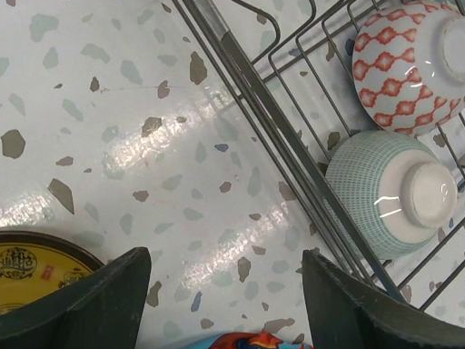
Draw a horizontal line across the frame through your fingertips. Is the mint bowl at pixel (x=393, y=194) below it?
no
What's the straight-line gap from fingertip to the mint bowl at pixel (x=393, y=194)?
16.1 centimetres
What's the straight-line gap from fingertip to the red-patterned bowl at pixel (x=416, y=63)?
22.1 centimetres
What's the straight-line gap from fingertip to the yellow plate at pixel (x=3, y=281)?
17.3 centimetres
